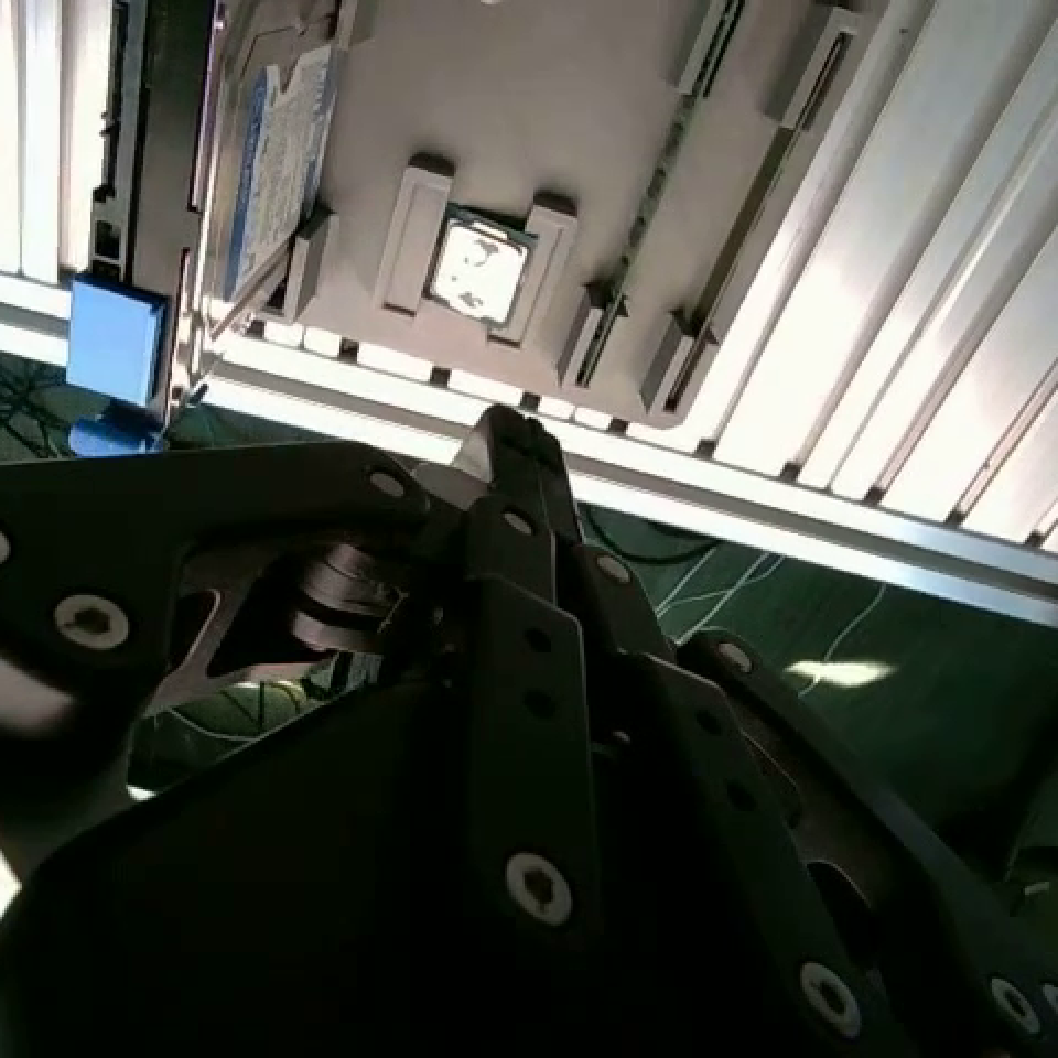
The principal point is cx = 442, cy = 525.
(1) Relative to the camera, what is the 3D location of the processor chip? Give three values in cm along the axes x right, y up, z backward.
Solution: (1.5, 9.9, -32.5)
